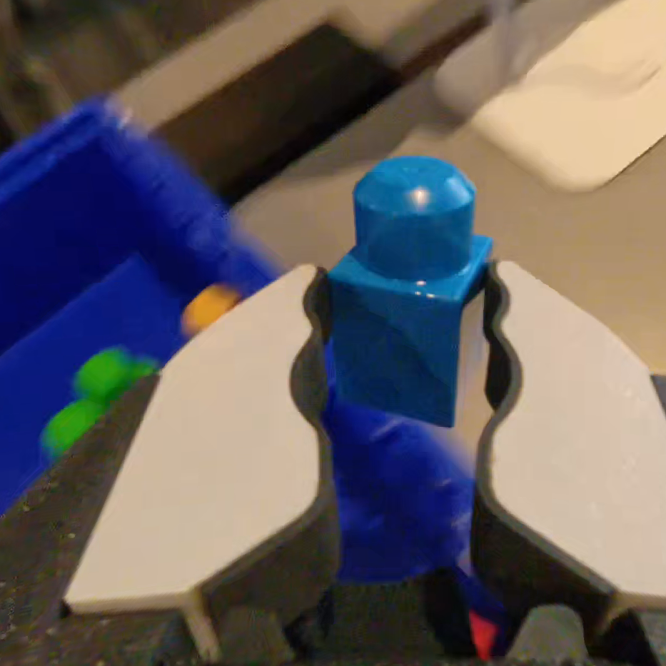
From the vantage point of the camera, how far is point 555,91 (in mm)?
403

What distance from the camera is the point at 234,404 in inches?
3.73

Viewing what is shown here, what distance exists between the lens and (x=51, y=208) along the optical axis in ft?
1.213

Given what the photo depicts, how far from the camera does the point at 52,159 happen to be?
35.2cm

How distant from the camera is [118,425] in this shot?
0.092m

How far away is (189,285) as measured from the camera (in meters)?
0.406

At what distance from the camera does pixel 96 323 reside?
0.412m

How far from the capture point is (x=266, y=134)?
0.455 metres

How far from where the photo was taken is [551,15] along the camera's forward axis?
1.423 ft
